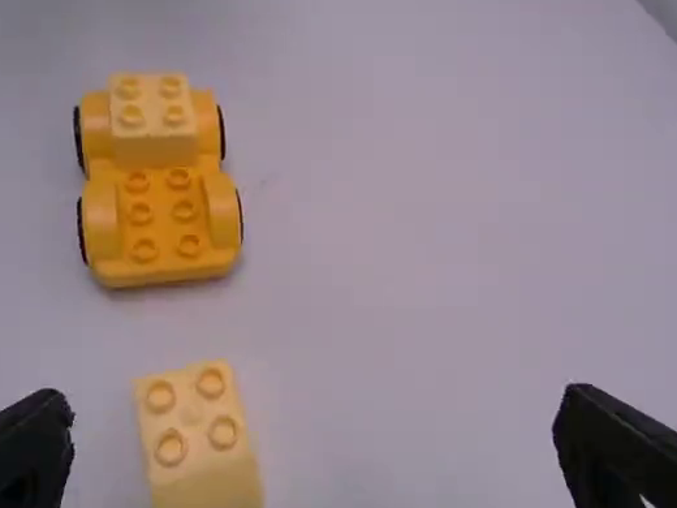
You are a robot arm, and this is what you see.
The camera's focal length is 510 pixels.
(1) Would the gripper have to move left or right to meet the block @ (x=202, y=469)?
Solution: Left, as far as I can tell.
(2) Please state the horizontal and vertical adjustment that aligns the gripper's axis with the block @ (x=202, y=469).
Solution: The gripper should go 0.034 metres to the left and 0.058 metres down.
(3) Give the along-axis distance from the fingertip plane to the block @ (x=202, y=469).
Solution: That'd be 0.035 metres.
